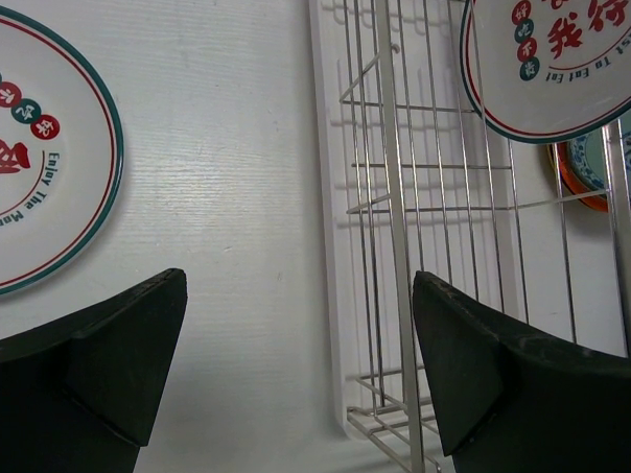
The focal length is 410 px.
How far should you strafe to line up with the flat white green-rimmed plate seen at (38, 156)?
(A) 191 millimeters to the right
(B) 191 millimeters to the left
(B) 191 millimeters to the left
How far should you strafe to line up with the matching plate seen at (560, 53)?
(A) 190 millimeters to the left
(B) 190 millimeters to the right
(B) 190 millimeters to the right
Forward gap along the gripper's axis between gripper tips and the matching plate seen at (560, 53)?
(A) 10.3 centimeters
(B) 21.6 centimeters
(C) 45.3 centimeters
(B) 21.6 centimeters
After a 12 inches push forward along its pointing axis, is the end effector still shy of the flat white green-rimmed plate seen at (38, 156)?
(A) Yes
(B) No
(B) No
